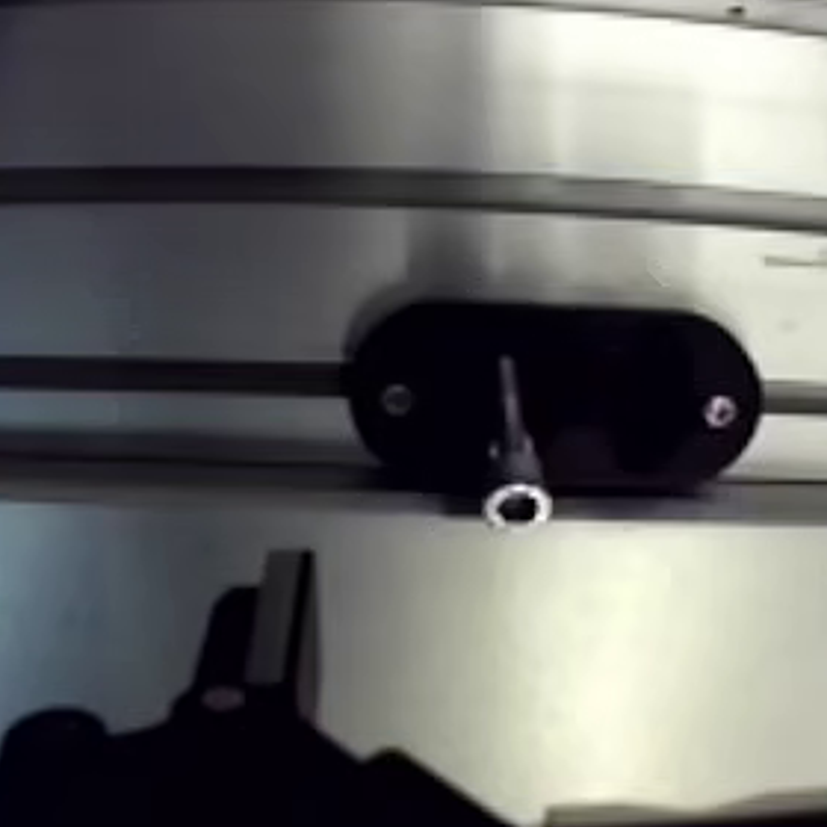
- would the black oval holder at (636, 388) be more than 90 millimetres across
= no
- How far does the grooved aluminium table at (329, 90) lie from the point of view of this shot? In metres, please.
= 0.254
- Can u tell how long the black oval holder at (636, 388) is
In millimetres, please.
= 106
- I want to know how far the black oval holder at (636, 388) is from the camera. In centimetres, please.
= 27.4
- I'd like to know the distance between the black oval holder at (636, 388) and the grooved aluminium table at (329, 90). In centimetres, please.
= 10.3
